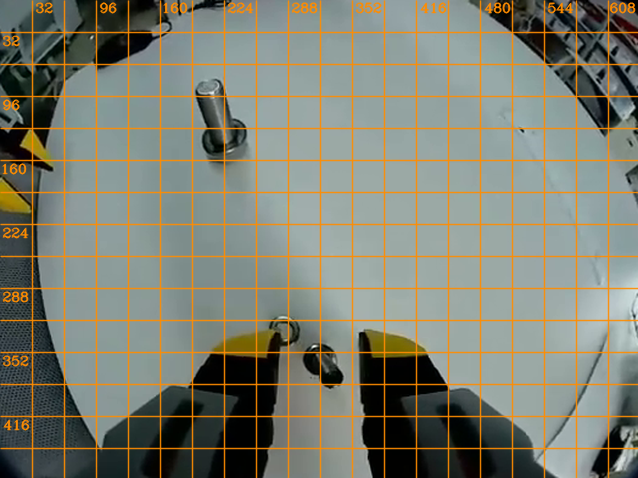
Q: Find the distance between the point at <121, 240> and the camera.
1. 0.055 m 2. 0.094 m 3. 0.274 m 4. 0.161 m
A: 4
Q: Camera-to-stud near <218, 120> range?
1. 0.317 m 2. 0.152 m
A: 2
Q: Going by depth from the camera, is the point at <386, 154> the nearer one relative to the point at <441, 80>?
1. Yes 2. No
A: 1
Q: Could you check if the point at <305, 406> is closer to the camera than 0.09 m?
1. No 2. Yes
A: 1
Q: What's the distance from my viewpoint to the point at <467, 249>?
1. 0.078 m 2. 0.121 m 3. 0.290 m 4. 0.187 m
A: 4
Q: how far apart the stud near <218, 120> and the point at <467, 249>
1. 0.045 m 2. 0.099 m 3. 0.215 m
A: 3
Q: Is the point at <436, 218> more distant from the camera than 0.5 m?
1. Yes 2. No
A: 2
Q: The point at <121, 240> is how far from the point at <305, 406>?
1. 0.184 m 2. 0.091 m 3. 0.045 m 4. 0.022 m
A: 1
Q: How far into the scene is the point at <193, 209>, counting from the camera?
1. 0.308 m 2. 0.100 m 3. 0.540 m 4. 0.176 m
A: 4
